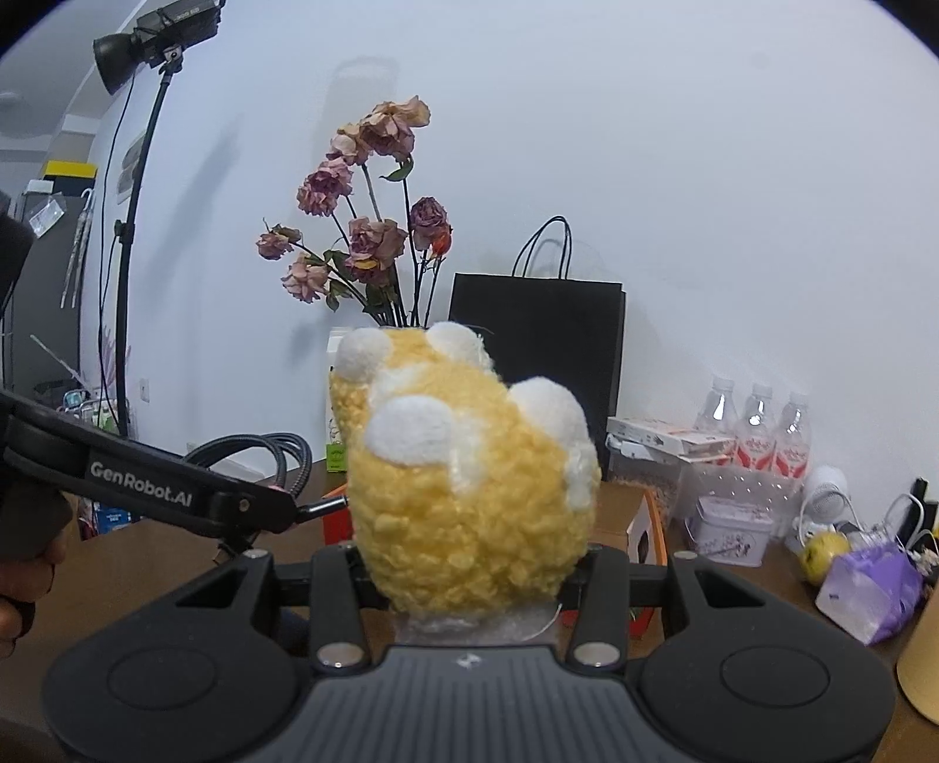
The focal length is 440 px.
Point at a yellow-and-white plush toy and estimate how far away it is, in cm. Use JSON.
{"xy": [474, 478], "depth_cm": 7.6}
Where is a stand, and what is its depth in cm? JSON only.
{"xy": [122, 300], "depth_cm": 65.1}
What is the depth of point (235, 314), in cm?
101.0
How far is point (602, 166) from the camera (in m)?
0.586
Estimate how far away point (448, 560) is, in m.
0.075
